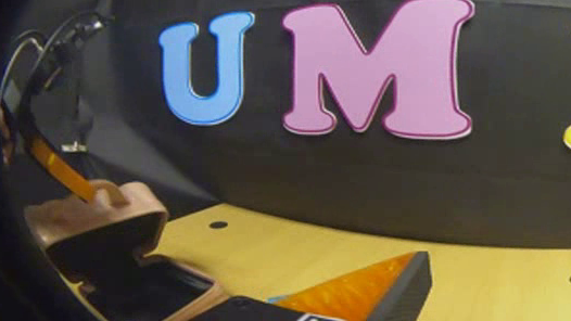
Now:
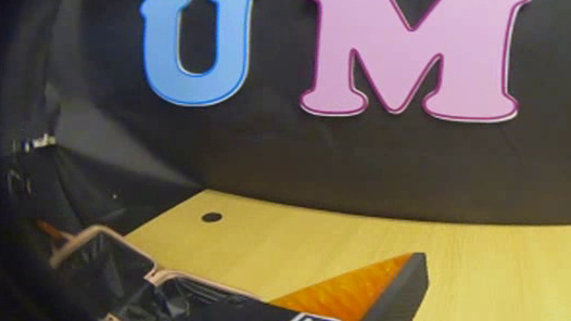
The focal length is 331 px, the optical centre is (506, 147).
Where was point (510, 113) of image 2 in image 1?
[464, 129]
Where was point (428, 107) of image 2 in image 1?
[387, 125]
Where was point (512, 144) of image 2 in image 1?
[474, 161]
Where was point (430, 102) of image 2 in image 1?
[388, 120]
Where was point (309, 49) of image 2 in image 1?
[288, 74]
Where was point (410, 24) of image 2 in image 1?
[366, 48]
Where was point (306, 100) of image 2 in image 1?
[287, 120]
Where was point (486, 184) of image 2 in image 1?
[452, 204]
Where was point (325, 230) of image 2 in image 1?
[309, 242]
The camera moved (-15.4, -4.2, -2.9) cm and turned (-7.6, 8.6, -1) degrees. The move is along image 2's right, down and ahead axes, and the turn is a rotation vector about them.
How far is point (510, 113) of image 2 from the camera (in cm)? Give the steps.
In image 1: (464, 129)
Lens distortion: small
Corrected for the turn = (464, 129) rotated by (7.6, -8.6, 1) degrees = (412, 82)
Shift in x = 412 - 510 = -98 px
Pixels from centre = 412 - 506 = -94 px
Depth = (focal length · move right - pixels from centre · move ahead) / shift = (331 · (-15.4) - (-94) · (-2.9)) / (-98) = (-5097.4 - 272.6) / (-98) = -5370 / (-98) = 54.8 cm
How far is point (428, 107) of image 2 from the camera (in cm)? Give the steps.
In image 1: (387, 125)
Lens distortion: too large to triangulate
Depth ≈ 53.4 cm
